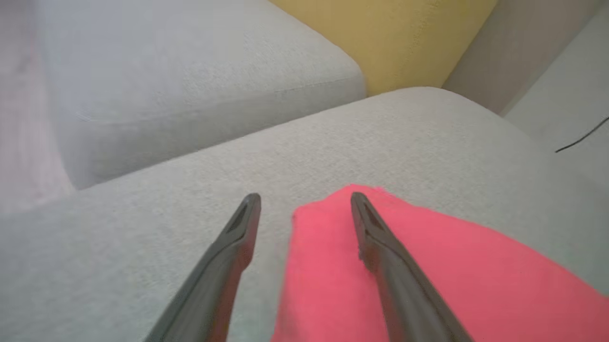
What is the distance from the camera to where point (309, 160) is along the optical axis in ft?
0.751

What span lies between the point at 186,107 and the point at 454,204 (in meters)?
0.345

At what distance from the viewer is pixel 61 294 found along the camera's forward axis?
4.68 inches

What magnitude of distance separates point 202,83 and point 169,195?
0.230 m

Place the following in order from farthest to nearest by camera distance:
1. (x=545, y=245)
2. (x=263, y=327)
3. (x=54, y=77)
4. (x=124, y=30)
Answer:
(x=124, y=30) > (x=54, y=77) > (x=545, y=245) > (x=263, y=327)

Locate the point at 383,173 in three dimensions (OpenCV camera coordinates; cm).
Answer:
(7.9, -0.9, 23.3)

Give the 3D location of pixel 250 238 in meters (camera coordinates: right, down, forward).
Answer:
(-0.020, 0.020, 0.083)

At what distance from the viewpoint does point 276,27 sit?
0.516 meters

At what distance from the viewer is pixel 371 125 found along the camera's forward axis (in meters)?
0.299

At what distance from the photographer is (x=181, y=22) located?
0.409 metres

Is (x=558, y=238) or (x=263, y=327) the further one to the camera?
(x=558, y=238)

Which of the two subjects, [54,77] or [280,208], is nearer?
[280,208]

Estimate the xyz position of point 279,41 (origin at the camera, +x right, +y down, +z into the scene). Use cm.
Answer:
(-5.0, -28.8, 47.0)

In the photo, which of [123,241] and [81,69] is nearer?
[123,241]

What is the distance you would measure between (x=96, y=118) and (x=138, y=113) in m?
0.044

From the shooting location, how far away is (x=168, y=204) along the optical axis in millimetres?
170

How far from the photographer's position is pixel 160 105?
0.300m

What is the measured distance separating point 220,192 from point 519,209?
31.0 cm

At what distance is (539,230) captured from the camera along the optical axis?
0.234 metres

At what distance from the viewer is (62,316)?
112mm

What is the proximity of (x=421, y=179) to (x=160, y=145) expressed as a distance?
32.4 cm

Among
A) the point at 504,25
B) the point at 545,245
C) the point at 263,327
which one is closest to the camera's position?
the point at 263,327

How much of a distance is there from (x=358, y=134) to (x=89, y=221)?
25.8cm
